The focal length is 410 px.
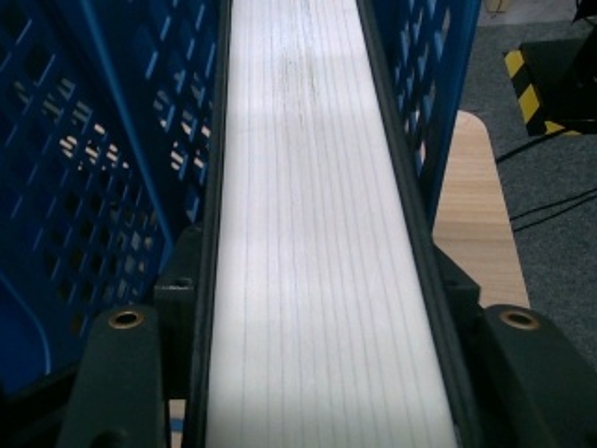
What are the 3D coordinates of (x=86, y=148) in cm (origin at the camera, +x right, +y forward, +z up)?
(-11.8, 21.6, 4.2)

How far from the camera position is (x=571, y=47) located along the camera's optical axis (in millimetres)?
1203

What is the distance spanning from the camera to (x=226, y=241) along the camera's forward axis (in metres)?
0.078

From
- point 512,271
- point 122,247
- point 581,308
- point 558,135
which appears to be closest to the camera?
point 122,247

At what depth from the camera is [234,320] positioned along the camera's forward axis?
0.229ft

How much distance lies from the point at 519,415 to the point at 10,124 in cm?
20.2

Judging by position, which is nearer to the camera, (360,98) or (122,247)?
(360,98)

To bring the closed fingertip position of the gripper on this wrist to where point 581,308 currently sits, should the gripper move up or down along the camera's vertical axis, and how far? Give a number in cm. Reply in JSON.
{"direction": "down", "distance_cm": 16.6}

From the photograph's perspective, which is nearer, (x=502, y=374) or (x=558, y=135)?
(x=502, y=374)

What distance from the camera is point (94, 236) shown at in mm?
223

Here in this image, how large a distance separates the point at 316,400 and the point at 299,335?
11mm

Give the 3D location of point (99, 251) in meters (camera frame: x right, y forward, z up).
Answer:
(-0.117, 0.229, -0.016)

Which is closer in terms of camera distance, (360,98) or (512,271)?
(360,98)

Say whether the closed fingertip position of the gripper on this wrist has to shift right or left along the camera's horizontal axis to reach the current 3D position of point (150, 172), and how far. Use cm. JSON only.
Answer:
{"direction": "left", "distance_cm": 4.3}

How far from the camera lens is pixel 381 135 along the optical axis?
0.092 metres

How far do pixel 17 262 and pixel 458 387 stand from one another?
0.177 m

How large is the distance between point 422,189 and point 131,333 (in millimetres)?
90

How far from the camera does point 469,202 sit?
324mm

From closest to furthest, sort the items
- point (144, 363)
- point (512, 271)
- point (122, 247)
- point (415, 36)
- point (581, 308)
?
point (144, 363), point (415, 36), point (122, 247), point (512, 271), point (581, 308)

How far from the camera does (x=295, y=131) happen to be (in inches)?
3.63

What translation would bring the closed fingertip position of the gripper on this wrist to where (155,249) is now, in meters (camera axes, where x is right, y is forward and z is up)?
(-0.109, 0.189, -0.011)

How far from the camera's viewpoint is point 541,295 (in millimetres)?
898

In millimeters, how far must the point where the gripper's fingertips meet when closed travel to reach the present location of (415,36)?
89

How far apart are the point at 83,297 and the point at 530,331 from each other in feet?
0.708

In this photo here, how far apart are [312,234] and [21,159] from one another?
158 mm

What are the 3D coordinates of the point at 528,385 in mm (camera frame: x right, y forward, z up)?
(32, 59, -22)

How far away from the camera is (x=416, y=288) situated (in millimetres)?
74
